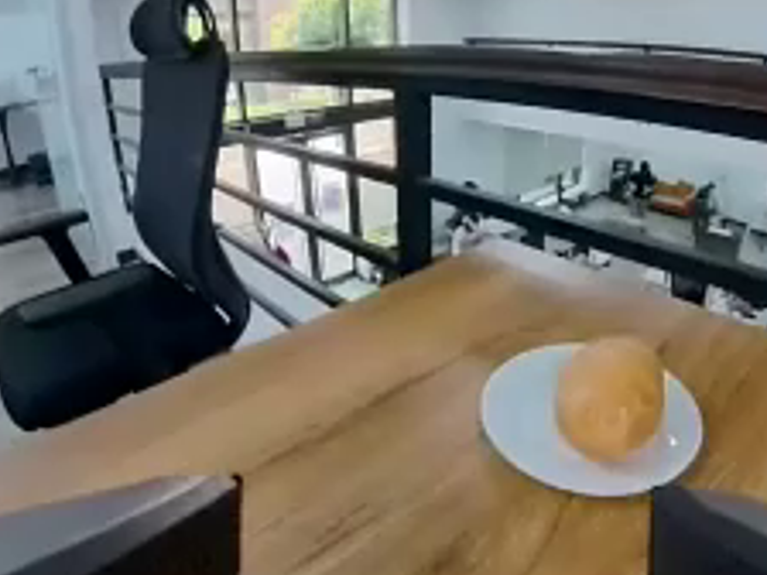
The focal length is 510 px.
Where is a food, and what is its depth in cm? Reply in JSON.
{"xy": [614, 391], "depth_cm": 30.4}
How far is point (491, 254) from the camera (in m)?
0.615
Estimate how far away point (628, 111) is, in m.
0.588
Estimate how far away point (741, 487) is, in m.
0.282
